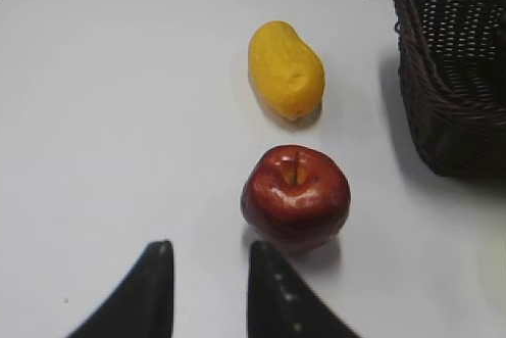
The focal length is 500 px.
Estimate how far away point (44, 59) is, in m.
0.497
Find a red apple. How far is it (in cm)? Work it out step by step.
Position in the image: (296, 197)
Endpoints: (255, 167), (340, 229)
Size in the image = sqrt((340 - 255)^2 + (229 - 167)^2) = 105 px
True size: about 6.8 cm
Distance = focal length * true size / size in the image = 500 * 6.8 / 105 = 32.4 cm
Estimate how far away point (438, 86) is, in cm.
35.2
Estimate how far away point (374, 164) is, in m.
0.415
